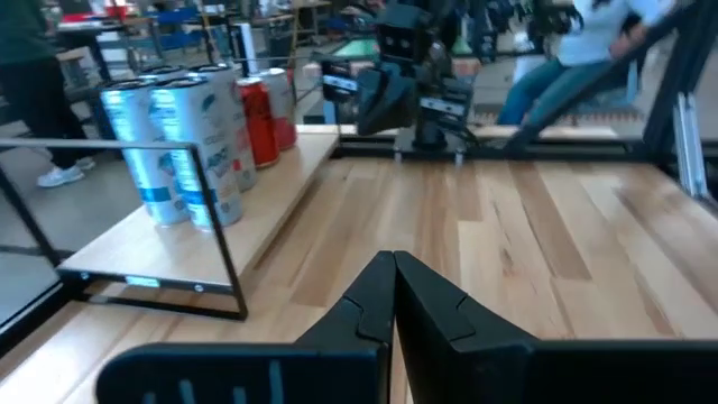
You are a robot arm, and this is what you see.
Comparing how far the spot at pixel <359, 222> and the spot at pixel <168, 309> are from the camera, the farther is the spot at pixel <359, 222>.
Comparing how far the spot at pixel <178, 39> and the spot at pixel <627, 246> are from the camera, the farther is the spot at pixel <178, 39>.
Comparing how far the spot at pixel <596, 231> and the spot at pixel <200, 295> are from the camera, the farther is the spot at pixel <596, 231>.
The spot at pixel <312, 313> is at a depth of 13.8 inches.
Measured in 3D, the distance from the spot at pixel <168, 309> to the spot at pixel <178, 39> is 163.8 inches.
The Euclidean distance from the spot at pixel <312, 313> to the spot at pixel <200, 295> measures 5.0 inches.
